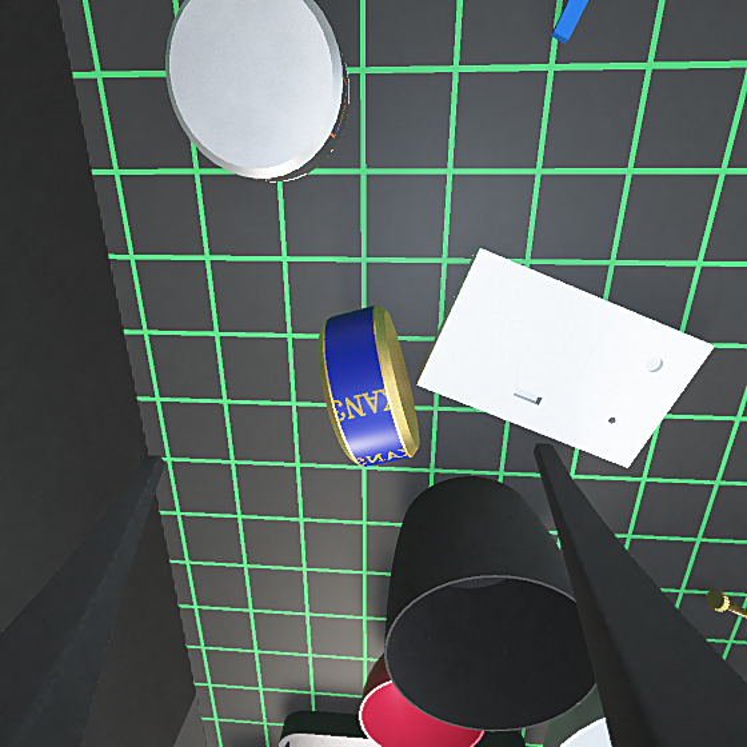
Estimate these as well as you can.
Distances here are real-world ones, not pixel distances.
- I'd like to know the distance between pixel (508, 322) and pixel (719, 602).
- about 26.8 centimetres
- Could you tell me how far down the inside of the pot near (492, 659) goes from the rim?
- about 9.4 centimetres
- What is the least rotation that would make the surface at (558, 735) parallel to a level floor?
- about 72°
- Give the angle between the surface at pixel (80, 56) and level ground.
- about 0°
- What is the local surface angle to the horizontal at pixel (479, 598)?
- about 80°
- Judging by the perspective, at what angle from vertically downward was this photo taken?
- about 21°
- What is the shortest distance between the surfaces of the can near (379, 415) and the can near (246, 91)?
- about 7.5 centimetres
